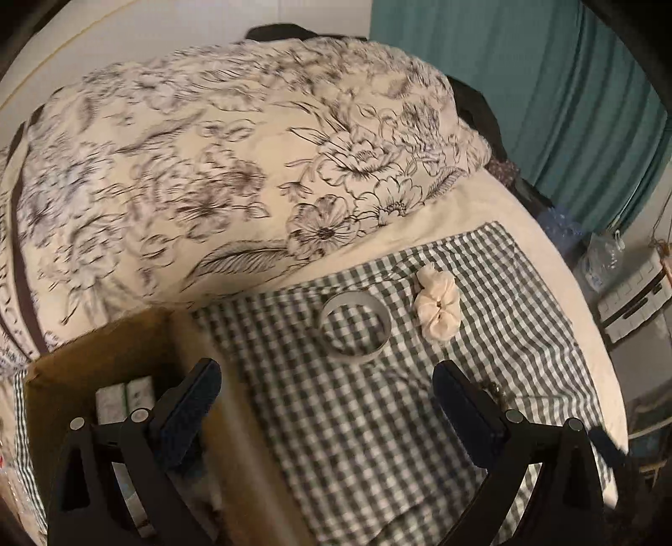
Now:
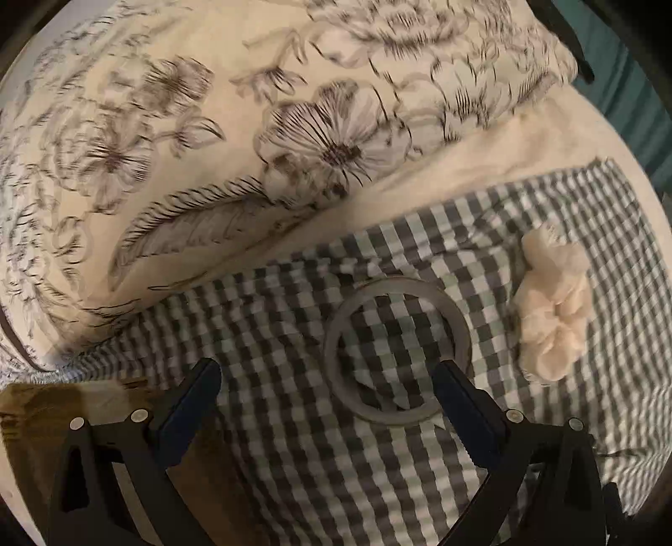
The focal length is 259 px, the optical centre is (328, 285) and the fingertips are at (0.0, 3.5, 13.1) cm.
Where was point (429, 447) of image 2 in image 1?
[378, 381]
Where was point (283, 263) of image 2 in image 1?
[290, 289]
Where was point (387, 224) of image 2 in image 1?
[345, 270]
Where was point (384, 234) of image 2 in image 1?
[344, 276]
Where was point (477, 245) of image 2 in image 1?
[392, 279]
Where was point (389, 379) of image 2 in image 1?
[350, 346]
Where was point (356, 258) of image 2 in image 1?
[330, 287]
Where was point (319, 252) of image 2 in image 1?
[310, 284]
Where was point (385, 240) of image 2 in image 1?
[344, 278]
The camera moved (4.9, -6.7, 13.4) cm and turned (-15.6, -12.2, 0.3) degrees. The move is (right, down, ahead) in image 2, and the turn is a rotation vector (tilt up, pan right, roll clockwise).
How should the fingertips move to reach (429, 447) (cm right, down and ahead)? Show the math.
Same point in image 1: (378, 381)
Lens distortion: too large to triangulate
Depth by eye ≈ 13.6 cm
Right of the camera ≈ 6.6 cm
Down from the camera ≈ 10.6 cm
Offset = (right, down, depth) - fingertips = (6.6, 10.6, 13.6) - (0.0, 3.5, 13.1) = (6.6, 7.1, 0.5) cm
Between the fingers? no
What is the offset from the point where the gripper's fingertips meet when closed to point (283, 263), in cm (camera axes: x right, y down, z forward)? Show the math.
Same point in image 1: (290, 289)
Lens distortion: small
Without the rotation = (290, 289) rotated by (15.6, 12.2, -0.3) degrees = (345, 217)
Disparity in x = 345 - 283 = 62 px
Pixels from centre = 345 - 328 = 17 px
Depth = (focal length × move right - pixels from centre × move ahead) / disparity = (259 × 4.9 - 17 × 13.4) / 62 = (1269.1 - 227.8) / 62 = 1041.3 / 62 = 16.8 cm
Right of the camera = (x - centre x) × depth / focal length = (283 - 328) × 16.8 / 259 = -2.9 cm
Down from the camera = (y - centre y) × depth / focal length = (263 - 285) × 16.8 / 259 = -1.4 cm
Offset = (right, down, depth) - fingertips = (-2.9, -1.4, 16.8) - (0.0, 3.5, 13.1) = (-2.9, -4.9, 3.7) cm
Between the fingers? no
